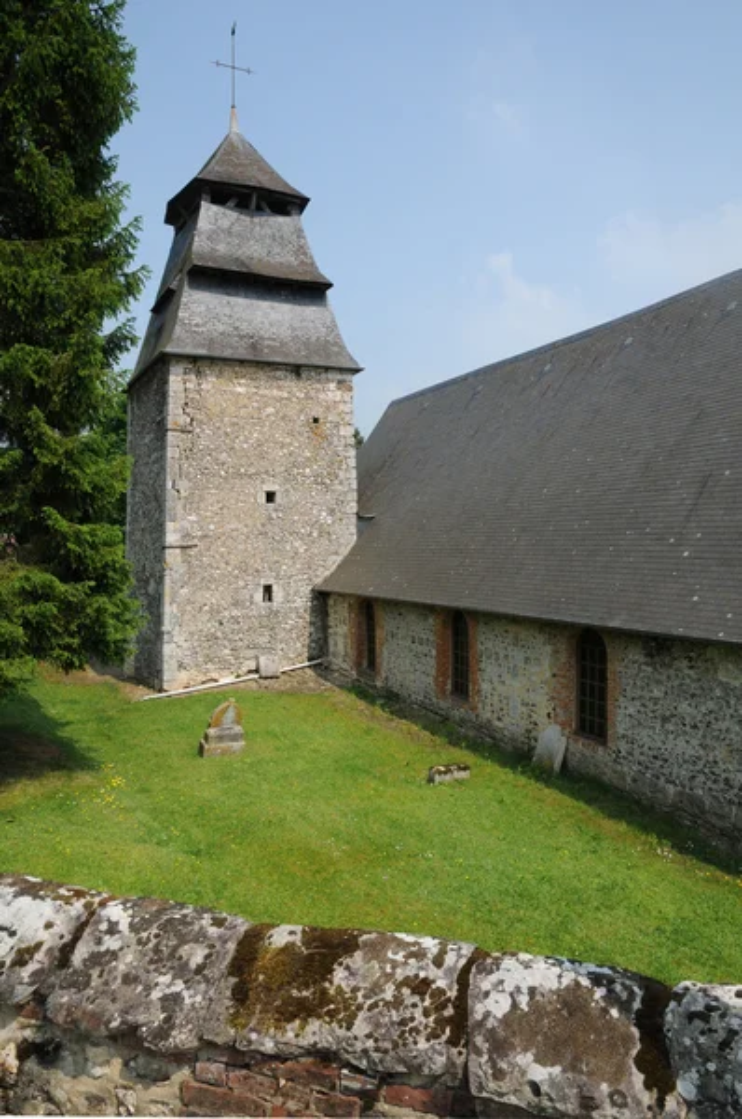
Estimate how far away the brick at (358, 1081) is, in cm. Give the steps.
Opposite edges: (339, 1077), (376, 1090)
Physical size ≈ 12.9 cm
Size in the image = √((376 - 339)² + (1090 - 1077)²) = 39 px
Focal length ≈ 740 px
Distance = focal length · physical size / size in the image = 740 · 12.9 / 39 = 244.8 cm
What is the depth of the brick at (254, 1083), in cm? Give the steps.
Opposite edges: (228, 1079), (276, 1088)
Physical size ≈ 16.5 cm
Size in the image = √((276 - 228)² + (1088 - 1079)²) = 49 px
Distance = focal length · physical size / size in the image = 740 · 16.5 / 49 = 249.2 cm
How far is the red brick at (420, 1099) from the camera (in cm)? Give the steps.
Opposite edges: (380, 1098), (452, 1103)
Physical size ≈ 23.2 cm
Size in the image = √((452 - 380)² + (1103 - 1098)²) = 72 px
Distance = focal length · physical size / size in the image = 740 · 23.2 / 72 = 238.4 cm
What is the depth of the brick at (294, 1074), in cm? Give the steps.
Opposite edges: (257, 1067), (339, 1077)
Physical size ≈ 27.4 cm
Size in the image = √((339 - 257)² + (1077 - 1067)²) = 83 px
Distance = focal length · physical size / size in the image = 740 · 27.4 / 83 = 244.3 cm
